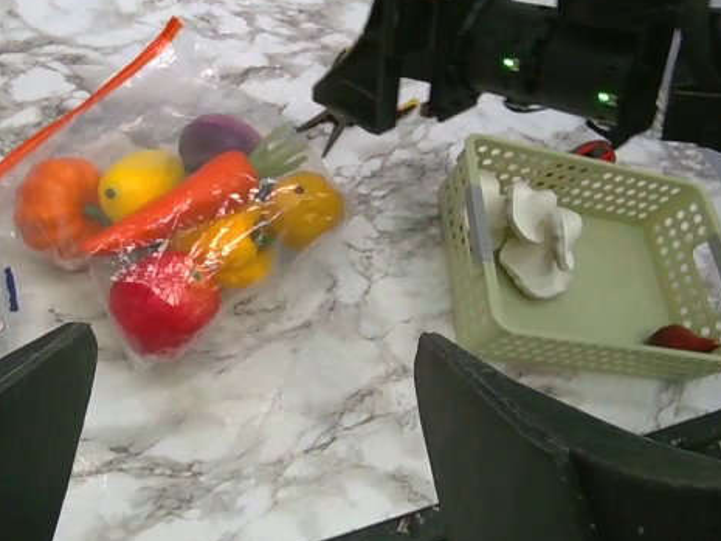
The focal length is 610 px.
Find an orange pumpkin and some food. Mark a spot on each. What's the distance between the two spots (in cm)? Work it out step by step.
Orange pumpkin: at (56, 192), depth: about 44.1 cm
Food: at (144, 174), depth: about 44.6 cm
Offset across the image: about 6.5 cm
Depth offset = 44.6 - 44.1 = 0.5 cm
Straight-line distance = sqrt(offset across the image^2 + depth offset^2) = sqrt(6.5^2 + 0.5^2) = 6.5 cm
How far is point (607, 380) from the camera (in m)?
0.60
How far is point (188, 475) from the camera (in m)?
0.45
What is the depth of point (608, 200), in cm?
67.1
